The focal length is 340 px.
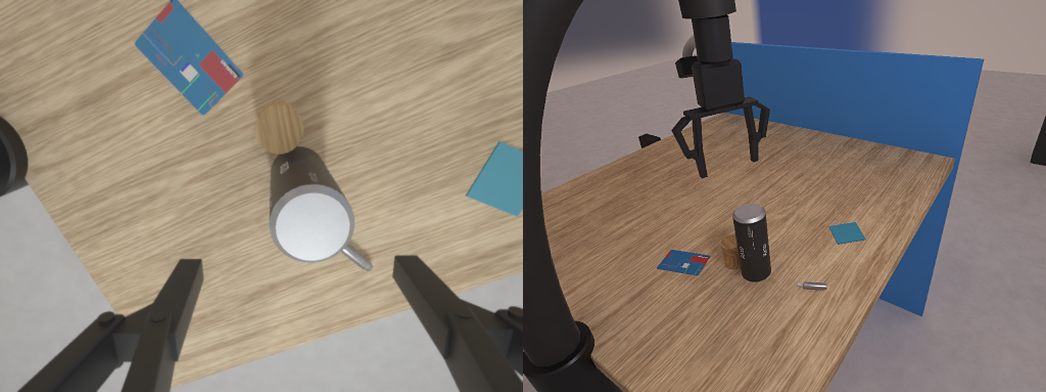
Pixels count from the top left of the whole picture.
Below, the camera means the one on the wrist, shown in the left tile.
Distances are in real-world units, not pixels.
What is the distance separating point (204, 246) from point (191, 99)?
0.496 ft

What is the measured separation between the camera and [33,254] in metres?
1.11

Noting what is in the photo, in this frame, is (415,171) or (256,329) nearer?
(415,171)

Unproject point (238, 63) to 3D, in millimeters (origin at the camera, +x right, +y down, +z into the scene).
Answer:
(-21, -119, 308)

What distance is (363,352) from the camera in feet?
3.92

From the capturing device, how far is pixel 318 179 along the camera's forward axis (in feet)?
0.71

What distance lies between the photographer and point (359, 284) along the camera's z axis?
0.38 metres

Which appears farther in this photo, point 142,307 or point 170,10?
point 142,307

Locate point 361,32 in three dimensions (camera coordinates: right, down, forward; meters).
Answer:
(0.086, -0.141, 0.297)

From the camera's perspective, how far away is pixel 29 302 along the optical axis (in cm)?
117.1

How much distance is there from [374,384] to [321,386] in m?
0.19

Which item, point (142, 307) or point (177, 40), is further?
point (142, 307)

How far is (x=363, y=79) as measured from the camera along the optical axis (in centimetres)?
30.9

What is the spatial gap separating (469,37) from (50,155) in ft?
1.32

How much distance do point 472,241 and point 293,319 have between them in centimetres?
20.8

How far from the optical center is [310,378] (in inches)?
48.74

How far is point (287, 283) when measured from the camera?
378 millimetres
